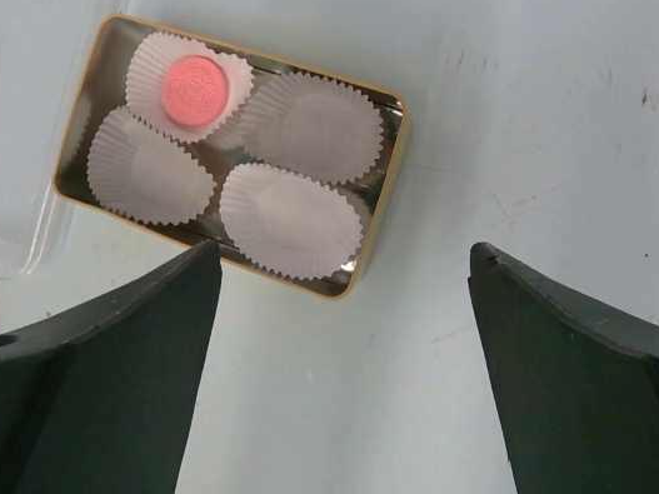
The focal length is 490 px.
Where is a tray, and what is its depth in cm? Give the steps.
Position in the image: (120, 34)
Edges: (74, 102), (386, 203)
Apparent size = √((386 − 74)² + (203 − 102)²) = 328 px
Physical size ≈ 19.5 cm
Depth = focal length × physical size ÷ apparent size = 490 × 19.5 ÷ 328 = 29.1 cm
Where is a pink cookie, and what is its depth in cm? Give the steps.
Position in the image: (195, 84)
Edges: (195, 56), (195, 126)
Apparent size = 126 − 56 = 70 px
Physical size ≈ 4.3 cm
Depth = focal length × physical size ÷ apparent size = 490 × 4.3 ÷ 70 = 30.1 cm
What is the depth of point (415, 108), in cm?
29.8
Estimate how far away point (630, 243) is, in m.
0.274
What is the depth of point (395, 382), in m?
0.297
